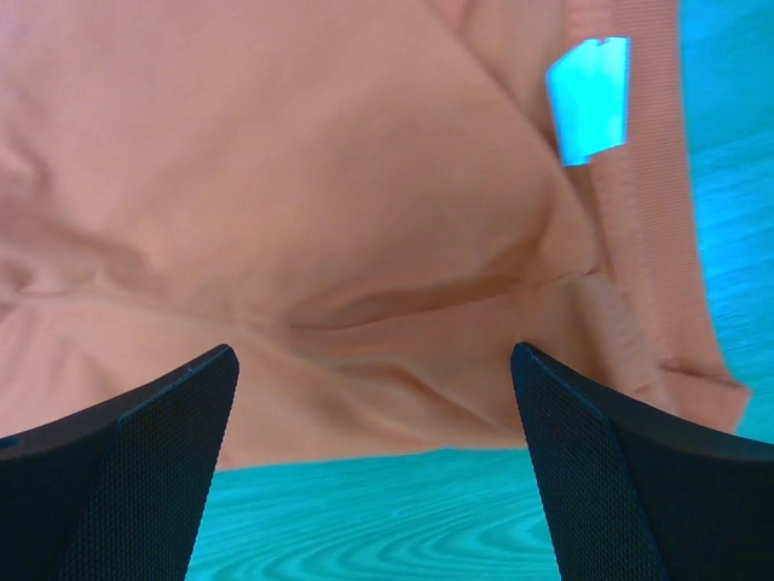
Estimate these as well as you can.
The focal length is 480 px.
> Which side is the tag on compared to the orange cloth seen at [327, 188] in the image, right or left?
right
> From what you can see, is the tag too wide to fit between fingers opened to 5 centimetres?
no
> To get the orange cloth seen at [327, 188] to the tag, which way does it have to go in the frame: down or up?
up
